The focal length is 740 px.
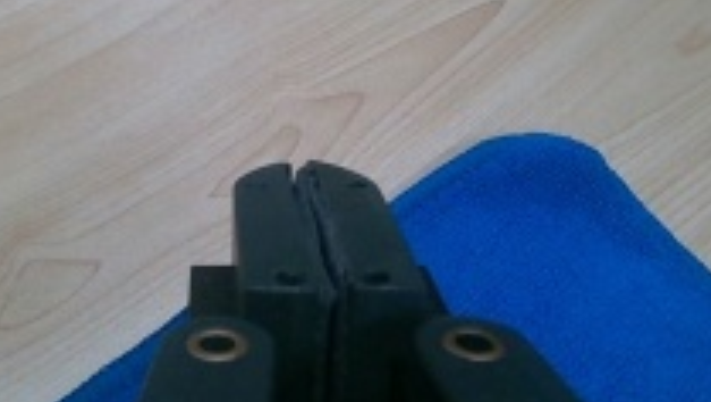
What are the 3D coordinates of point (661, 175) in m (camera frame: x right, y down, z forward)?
(0.094, -0.008, 0.251)

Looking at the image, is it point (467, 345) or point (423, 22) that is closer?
point (467, 345)

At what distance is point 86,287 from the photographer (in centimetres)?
18.9

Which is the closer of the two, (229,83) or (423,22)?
(229,83)

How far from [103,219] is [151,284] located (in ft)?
0.078

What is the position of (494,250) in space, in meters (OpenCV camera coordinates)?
(0.038, 0.014, 0.221)

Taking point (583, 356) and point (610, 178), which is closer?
point (583, 356)

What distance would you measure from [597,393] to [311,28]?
0.457ft

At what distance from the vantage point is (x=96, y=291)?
0.189 m

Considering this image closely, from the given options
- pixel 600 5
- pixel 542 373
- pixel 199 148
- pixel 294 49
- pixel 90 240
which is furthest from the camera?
pixel 600 5

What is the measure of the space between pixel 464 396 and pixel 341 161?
0.529 ft

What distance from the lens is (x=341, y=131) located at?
23.2cm

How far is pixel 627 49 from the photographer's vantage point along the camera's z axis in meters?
0.276

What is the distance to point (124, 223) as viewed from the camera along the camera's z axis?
20.0cm

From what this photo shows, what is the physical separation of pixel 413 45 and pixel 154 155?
0.319 feet

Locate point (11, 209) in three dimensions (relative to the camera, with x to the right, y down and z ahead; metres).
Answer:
(-0.096, 0.003, 0.194)

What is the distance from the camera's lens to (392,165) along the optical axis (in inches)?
9.05

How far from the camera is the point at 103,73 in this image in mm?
223

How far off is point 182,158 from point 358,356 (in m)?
0.144

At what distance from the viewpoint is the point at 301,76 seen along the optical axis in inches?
9.41

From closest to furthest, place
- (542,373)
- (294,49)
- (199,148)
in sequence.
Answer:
1. (542,373)
2. (199,148)
3. (294,49)

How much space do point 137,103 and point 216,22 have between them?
43 mm

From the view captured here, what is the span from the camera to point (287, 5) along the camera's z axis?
0.253 m
